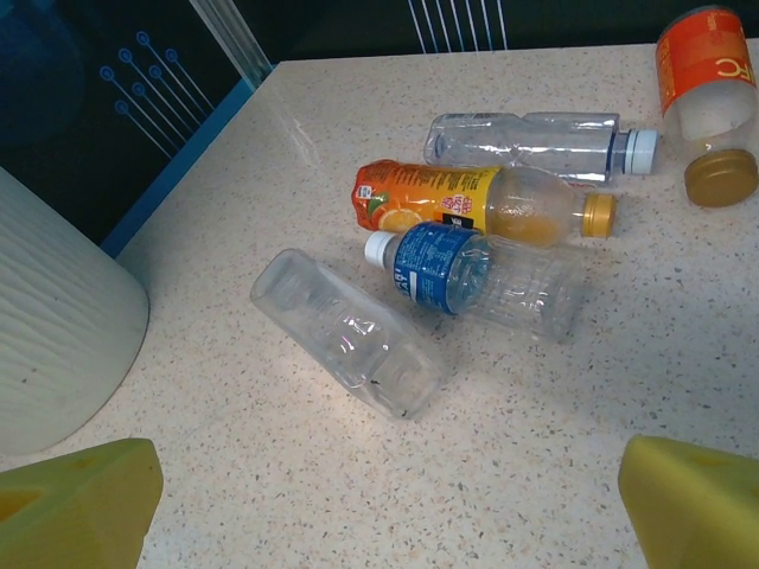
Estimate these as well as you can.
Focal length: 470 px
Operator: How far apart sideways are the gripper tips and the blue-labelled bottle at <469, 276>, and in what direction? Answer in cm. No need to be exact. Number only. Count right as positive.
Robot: +6
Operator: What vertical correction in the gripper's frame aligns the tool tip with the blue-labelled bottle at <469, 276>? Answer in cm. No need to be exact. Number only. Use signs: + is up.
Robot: -6
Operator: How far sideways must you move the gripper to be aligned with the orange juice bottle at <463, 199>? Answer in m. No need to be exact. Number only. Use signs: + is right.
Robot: +0.06
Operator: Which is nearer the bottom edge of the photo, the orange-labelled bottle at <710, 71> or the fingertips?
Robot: the fingertips
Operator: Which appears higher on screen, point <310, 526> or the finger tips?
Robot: the finger tips
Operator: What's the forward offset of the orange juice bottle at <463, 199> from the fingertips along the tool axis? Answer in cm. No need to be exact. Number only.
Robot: 27
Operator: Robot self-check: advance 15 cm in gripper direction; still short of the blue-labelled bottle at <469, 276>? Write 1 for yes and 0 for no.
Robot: 1
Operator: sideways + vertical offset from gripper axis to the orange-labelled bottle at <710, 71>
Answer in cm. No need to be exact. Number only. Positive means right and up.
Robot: [+23, +7]
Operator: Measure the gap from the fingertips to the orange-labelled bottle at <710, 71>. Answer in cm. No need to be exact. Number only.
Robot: 37
